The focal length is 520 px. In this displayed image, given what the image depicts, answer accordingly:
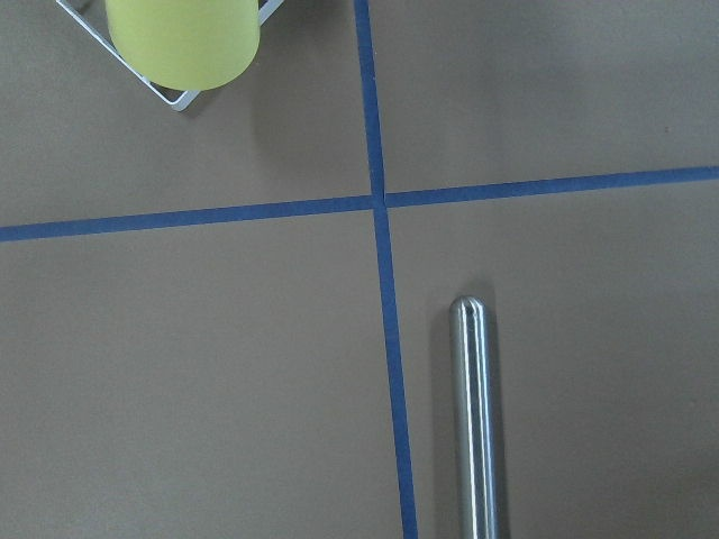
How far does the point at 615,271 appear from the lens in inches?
14.32

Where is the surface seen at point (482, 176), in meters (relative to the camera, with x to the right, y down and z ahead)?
(0.084, -0.066, 0.361)

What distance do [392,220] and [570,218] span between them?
0.123 meters

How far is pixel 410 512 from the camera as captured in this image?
14.07 inches

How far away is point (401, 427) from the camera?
35.8cm

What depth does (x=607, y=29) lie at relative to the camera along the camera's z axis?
0.364 m

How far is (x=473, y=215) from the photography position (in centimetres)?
36.0

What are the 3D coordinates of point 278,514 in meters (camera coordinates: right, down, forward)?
(-0.056, 0.165, 0.355)

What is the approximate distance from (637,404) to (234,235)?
0.303 m

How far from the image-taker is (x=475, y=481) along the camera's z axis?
0.346 m

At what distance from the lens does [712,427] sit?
1.199 feet

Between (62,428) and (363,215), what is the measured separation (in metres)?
0.249

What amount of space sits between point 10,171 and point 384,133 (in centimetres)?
25.3

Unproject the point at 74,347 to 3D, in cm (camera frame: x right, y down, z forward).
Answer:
(-19.2, 5.0, 35.1)

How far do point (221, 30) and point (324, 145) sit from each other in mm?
120

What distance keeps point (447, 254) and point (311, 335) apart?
10.8cm

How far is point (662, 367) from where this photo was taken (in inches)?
14.35

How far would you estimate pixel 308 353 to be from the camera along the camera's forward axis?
0.356 metres
